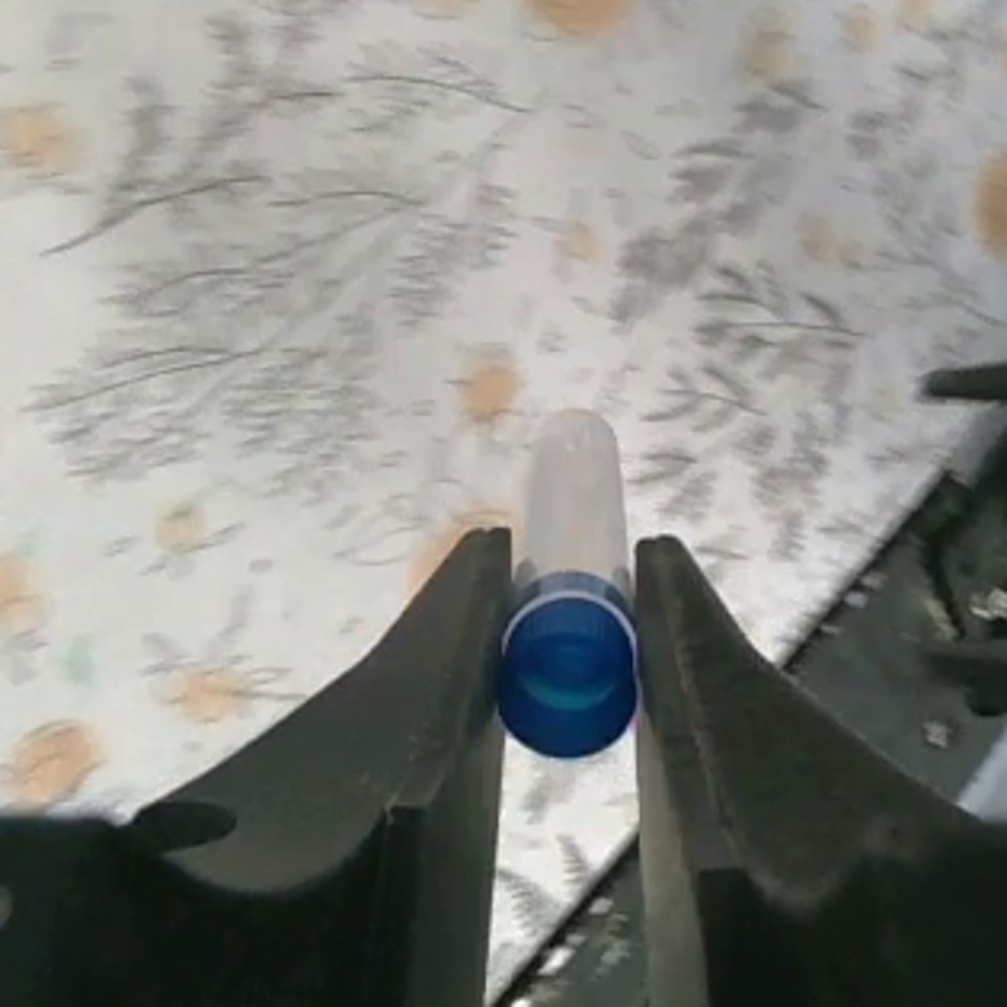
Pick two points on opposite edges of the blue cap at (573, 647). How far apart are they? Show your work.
Real size: about 1.7 cm
Edge pixels: (558, 755), (583, 577)
Size in pixels = sqrt((583 - 558)^2 + (755 - 577)^2) = 180 px
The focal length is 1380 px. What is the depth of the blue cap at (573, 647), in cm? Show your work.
Distance from the camera = focal length * real size / size in pixels = 1380 * 1.7 / 180 = 13.0 cm
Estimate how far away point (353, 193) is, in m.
0.332
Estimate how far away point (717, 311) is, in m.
0.419
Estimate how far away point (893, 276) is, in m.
0.473
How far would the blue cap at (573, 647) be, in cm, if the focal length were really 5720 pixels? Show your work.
Distance from the camera = focal length * real size / size in pixels = 5720 * 1.7 / 180 = 54.0 cm
